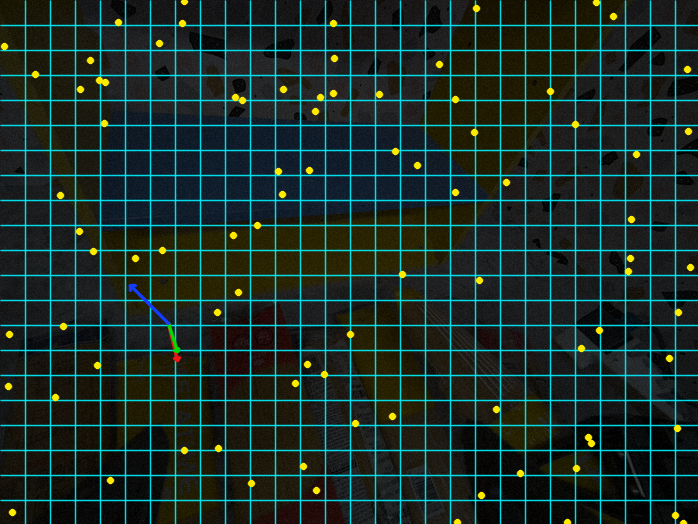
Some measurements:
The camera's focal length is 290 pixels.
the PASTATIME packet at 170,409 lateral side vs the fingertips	left
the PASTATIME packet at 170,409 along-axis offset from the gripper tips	143 millimeters
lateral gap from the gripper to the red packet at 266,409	left 45 millimeters
